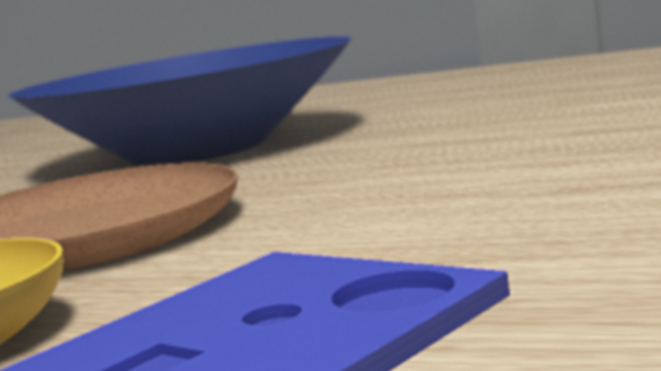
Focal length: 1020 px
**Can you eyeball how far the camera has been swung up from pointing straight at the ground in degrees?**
79 deg

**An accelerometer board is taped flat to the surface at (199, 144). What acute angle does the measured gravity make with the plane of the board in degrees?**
52 deg

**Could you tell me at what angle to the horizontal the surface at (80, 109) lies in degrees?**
43 deg

